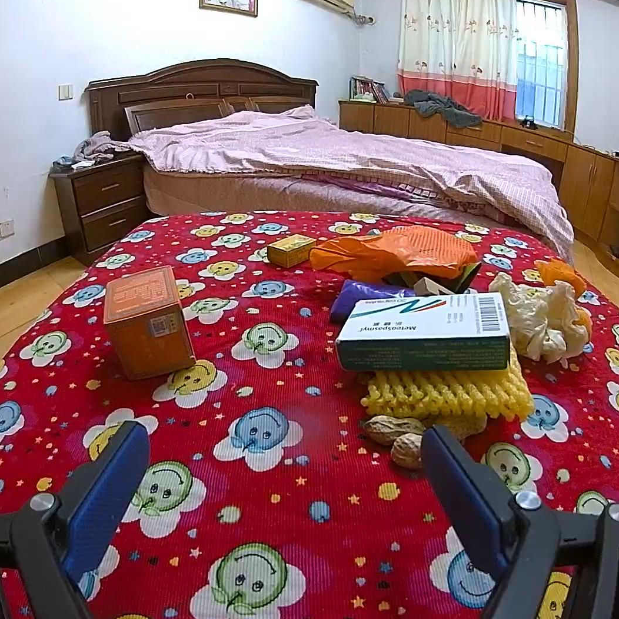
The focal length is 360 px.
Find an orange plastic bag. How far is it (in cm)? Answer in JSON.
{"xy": [398, 254], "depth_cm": 23.6}
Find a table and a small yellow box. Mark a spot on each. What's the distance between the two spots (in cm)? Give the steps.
Table: pixel (267, 525), depth ≈ 12.7 cm
Small yellow box: pixel (289, 249), depth ≈ 31.4 cm
Difference across the image ≈ 14.6 cm
Depth difference = 31.4 − 12.7 = 18.7 cm
Total distance = √(difference across the image² + depth difference²) = √(14.6² + 18.7²) = 23.7 cm
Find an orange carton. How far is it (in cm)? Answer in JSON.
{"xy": [147, 322], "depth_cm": 18.2}
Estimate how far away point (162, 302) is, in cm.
18.5
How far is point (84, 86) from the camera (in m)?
1.455
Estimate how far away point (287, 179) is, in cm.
119.6
